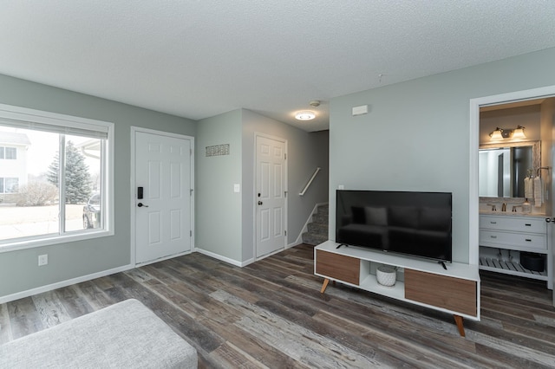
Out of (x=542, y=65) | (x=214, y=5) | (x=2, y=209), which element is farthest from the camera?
(x=2, y=209)

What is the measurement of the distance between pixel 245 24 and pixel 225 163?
238cm

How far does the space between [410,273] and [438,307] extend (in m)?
0.33

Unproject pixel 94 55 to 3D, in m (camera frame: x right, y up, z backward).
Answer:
(-1.68, 1.18, -2.13)

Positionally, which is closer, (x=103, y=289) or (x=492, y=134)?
(x=103, y=289)

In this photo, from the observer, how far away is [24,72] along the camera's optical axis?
244 cm

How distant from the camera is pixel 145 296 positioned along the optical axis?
266 centimetres

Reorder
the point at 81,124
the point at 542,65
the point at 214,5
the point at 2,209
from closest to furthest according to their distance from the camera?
the point at 214,5
the point at 542,65
the point at 2,209
the point at 81,124

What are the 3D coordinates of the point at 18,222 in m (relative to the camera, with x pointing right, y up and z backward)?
(-2.97, -0.43, -2.66)

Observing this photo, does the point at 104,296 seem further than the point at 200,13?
Yes

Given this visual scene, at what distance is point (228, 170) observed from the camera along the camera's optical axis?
3.80 m

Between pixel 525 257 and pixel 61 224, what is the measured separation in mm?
6073

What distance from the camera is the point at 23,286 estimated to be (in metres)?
2.62

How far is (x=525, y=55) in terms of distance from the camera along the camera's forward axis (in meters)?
2.09

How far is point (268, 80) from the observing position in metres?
2.62

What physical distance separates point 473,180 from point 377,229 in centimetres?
103

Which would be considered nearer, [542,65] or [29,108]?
[542,65]

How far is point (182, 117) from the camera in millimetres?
4145

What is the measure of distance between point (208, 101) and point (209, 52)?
1.31 meters

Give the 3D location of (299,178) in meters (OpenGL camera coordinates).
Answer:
(0.46, 0.12, -4.88)

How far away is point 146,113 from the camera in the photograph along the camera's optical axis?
3654 mm

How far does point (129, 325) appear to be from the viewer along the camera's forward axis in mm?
1452

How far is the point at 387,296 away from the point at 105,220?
3786mm
